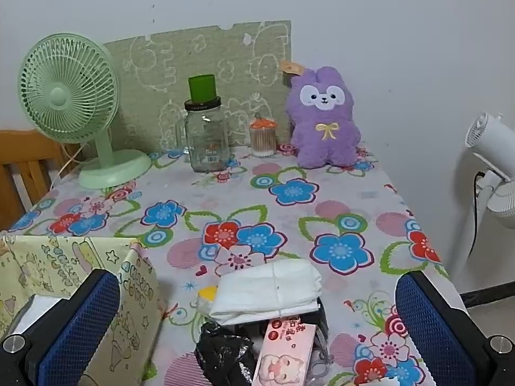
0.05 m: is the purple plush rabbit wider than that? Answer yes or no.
Yes

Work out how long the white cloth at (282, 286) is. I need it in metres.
0.090 m

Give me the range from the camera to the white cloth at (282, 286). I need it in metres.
0.262 m

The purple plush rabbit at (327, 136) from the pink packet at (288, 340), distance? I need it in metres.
0.446 m

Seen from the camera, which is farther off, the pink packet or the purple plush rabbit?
The purple plush rabbit

